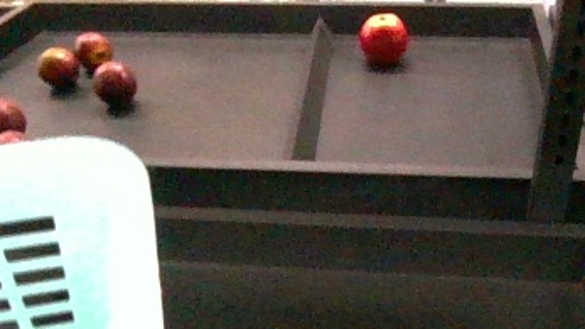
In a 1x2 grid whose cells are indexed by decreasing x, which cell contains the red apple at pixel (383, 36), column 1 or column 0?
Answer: Column 0
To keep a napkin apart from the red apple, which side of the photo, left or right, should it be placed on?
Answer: Left
